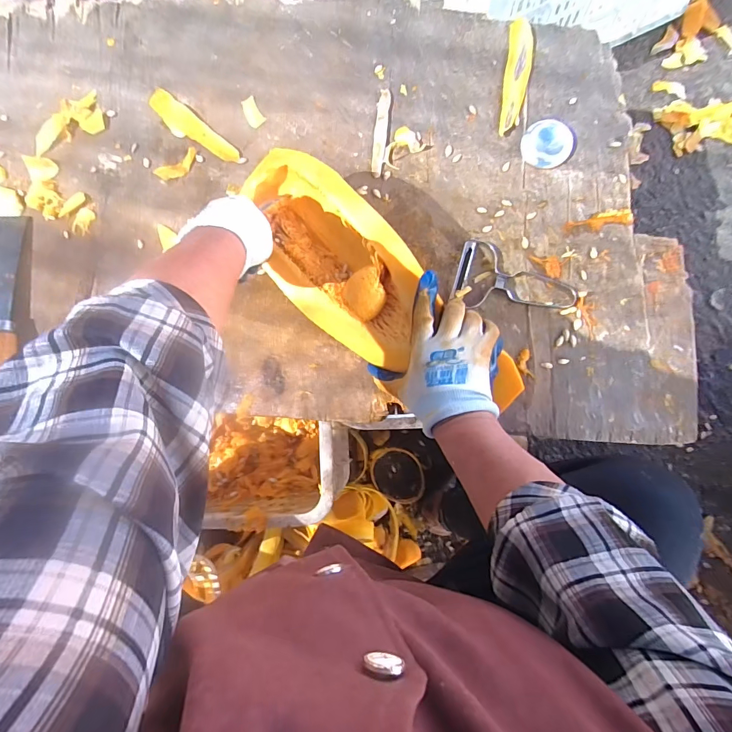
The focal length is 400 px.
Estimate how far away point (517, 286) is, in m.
0.513
